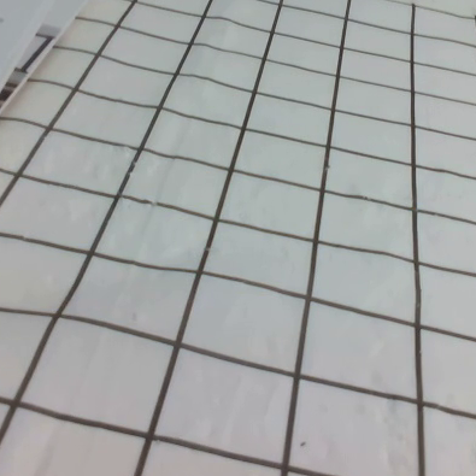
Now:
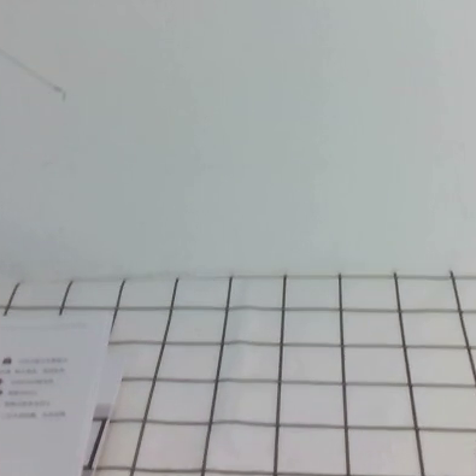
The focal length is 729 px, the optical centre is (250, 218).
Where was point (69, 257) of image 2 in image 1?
out of view
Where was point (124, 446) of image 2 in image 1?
[69, 69]
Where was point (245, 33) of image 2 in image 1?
out of view
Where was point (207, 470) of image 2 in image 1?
[165, 109]
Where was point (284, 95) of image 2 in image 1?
out of view
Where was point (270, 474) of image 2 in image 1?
[238, 127]
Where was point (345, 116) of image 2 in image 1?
out of view
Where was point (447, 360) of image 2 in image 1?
[458, 84]
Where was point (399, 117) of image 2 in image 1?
out of view
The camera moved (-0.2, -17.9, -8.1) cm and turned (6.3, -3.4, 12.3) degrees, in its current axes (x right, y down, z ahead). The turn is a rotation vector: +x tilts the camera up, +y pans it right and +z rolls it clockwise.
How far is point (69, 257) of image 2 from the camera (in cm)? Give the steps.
Same point in image 1: out of view, so can't triangulate
Depth by eye: about 64.5 cm
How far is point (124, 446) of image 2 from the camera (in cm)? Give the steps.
Same point in image 1: (69, 69)
Lens distortion: small
Without the rotation = (69, 69) rotated by (-6.3, 3.4, -12.3) degrees = (98, 188)
Parallax in y = 188 - 446 = -258 px
Pixels from centre = 188 - 218 = -30 px
Depth = (focal length * move down - pixels from centre * move ahead) / parallax = (729 * (-17.9) - (-30) * (-8.1)) / (-258) = (-13049.1 - 243) / (-258) = -13292.1 / (-258) = 51.5 cm
